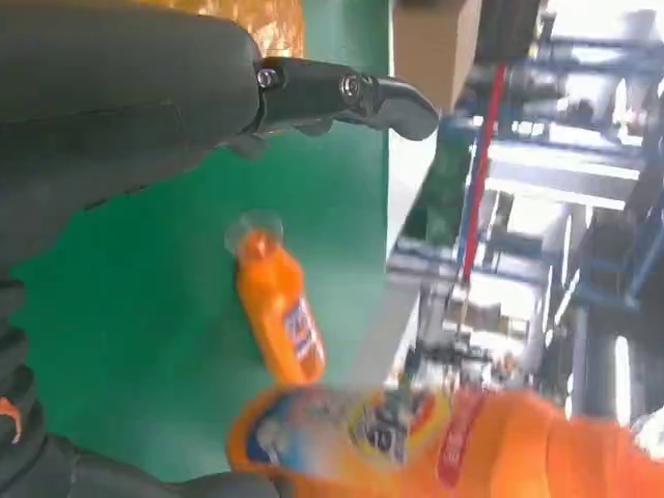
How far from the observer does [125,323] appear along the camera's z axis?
376 mm

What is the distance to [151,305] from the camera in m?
0.404

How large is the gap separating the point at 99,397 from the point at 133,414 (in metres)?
0.056

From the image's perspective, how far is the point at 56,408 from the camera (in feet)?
1.071

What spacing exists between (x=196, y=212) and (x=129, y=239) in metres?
0.088

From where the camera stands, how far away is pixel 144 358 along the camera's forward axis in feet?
1.343

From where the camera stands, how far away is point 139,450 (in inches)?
16.82

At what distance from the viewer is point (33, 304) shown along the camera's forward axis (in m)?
0.292

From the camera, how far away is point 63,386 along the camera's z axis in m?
0.329

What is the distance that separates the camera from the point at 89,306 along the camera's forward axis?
13.29 inches

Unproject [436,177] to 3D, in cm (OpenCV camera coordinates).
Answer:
(64.6, -44.0, 274.6)

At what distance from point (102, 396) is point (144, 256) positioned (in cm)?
12.1

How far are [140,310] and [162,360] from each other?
6.9 centimetres

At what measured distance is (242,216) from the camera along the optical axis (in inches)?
19.90

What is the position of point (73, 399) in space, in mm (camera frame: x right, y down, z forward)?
(-199, 116, 340)

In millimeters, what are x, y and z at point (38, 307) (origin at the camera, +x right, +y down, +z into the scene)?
(-195, 39, 296)

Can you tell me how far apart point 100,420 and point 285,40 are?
16.65 inches
